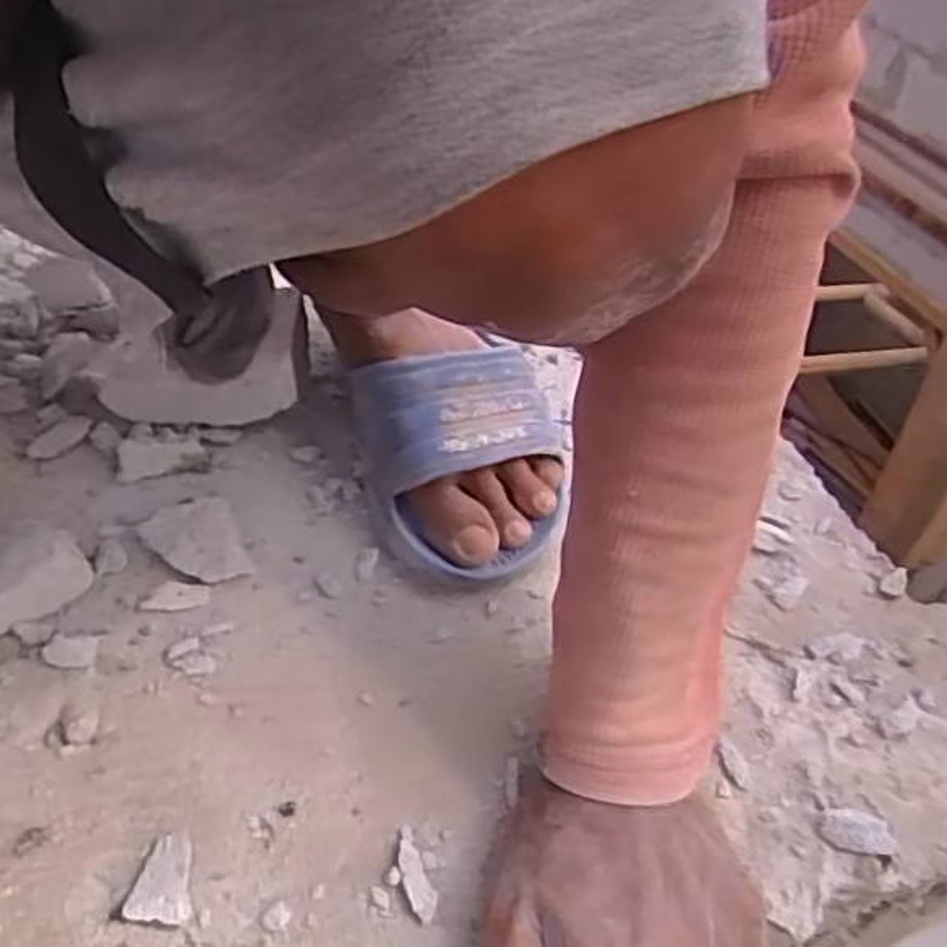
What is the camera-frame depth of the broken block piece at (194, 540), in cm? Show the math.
Edges: (142, 543), (231, 507)
True span across the view: about 5.1 cm
Apparent span = sqrt((231 - 142)^2 + (543 - 507)^2) = 96 px
Focal length: about 940 px
Depth = focal length * true span / apparent span = 940 * 5.1 / 96 = 49.9 cm
